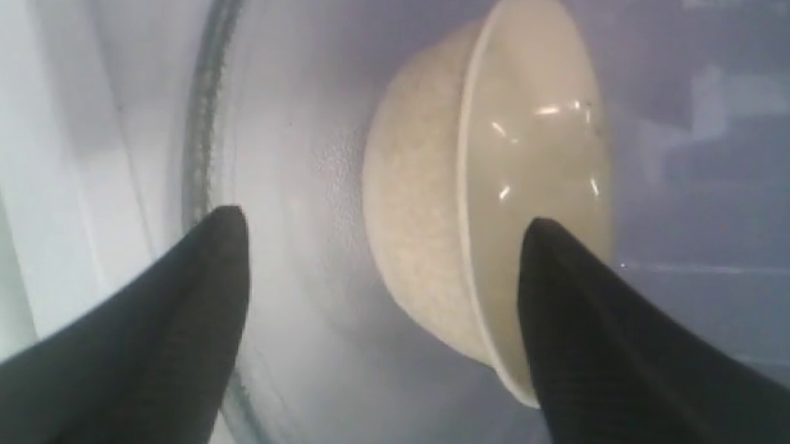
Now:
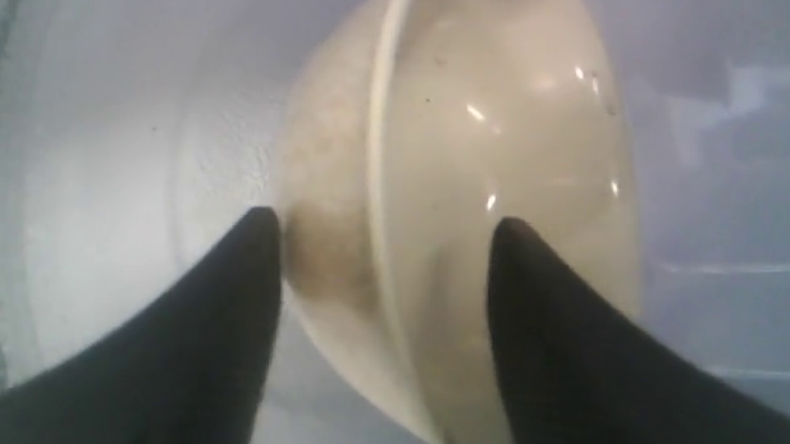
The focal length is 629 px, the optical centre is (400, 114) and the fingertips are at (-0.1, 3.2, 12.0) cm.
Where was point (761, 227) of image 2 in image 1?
[707, 234]
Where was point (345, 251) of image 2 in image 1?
[429, 216]
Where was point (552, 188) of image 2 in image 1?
[556, 189]
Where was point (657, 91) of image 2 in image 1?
[633, 114]
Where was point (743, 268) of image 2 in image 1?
[690, 267]
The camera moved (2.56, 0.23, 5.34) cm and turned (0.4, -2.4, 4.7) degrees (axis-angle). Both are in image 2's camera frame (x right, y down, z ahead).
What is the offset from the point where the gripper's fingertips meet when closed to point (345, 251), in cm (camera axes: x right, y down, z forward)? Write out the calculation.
Match in image 1: (429, 216)
Lens distortion: small
Corrected for the turn = (429, 216) rotated by (-0.4, 2.4, -4.7) degrees = (464, 217)
Disparity in x = 464 - 345 = 119 px
Pixels from centre = 464 - 400 = 64 px
Depth = (focal length · move right - pixels from centre · move ahead) / disparity = (629 · 2.56 - 64 · 5.34) / 119 = (1610.24 - 341.76) / 119 = 1268.48 / 119 = 10.7 cm
Right of the camera = (x - centre x) · depth / focal length = (345 - 400) · 10.7 / 629 = -0.9 cm
Down from the camera = (y - centre y) · depth / focal length = (251 - 114) · 10.7 / 629 = 2.3 cm
Offset = (right, down, depth) - fingertips = (-0.9, 2.3, 10.7) - (-0.1, 3.2, 12.0) = (-0.8, -0.9, -1.3) cm
Between the fingers? maybe
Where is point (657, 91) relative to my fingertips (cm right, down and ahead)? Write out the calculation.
Match in image 1: (633, 114)
Lens distortion: small
Corrected for the turn = (633, 114) rotated by (-0.4, 2.4, -4.7) degrees = (663, 98)
Disparity in y = 98 - 91 = 7 px, too small to triangulate
Depth by eye ≈ 30.9 cm
Right of the camera = (x - centre x) · depth / focal length = (657 - 400) · 30.9 / 629 = 12.6 cm
Down from the camera = (y - centre y) · depth / focal length = (91 - 114) · 30.9 / 629 = -1.1 cm
Offset = (right, down, depth) - fingertips = (12.6, -1.1, 30.9) - (-0.1, 3.2, 12.0) = (12.7, -4.3, 18.9) cm
Between the fingers? no
